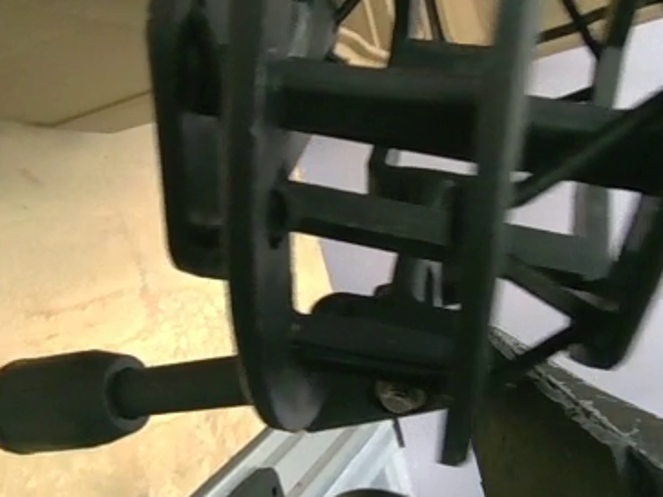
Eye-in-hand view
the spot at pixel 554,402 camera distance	10.8 cm
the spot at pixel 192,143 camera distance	9.9 cm
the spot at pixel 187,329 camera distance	45.9 cm
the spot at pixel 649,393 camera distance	61.5 cm
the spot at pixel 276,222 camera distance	9.4 cm
